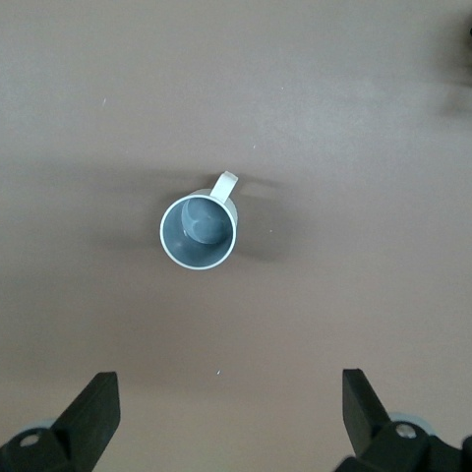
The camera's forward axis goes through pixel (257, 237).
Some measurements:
**Question:** Provide the 3D position vector of the cup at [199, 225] in the camera's frame, axes x forward, y left, z up, in meters.
**Answer:** [0.489, 0.074, 0.015]

**Question:** Where in 3D space is the handle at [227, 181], relative to the camera? Use the camera axes x forward, y left, z up and give the answer in meters.
**Answer:** [0.438, 0.034, 0.065]

